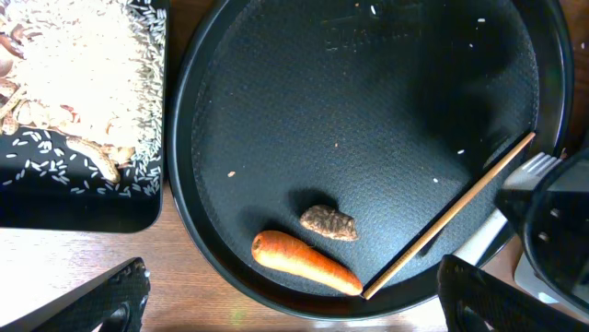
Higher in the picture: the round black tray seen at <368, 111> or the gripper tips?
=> the round black tray seen at <368, 111>
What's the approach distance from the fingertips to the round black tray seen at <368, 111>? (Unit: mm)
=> 187 mm
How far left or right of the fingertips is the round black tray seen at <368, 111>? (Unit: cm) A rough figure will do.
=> right: 6 cm
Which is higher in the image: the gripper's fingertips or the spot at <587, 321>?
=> the gripper's fingertips
